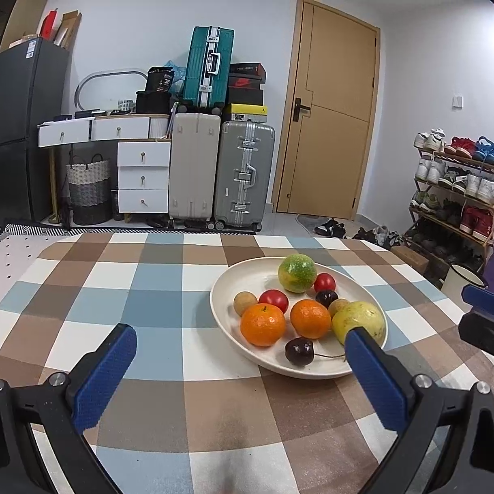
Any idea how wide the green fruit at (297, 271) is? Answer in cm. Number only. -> 5.9
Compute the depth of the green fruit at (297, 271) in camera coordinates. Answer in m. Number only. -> 0.361
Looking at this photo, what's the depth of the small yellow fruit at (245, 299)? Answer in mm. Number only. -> 319
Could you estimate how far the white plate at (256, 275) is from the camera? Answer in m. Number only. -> 0.403
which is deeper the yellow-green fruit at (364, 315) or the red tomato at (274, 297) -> red tomato
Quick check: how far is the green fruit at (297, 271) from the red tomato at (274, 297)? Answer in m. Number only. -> 0.064
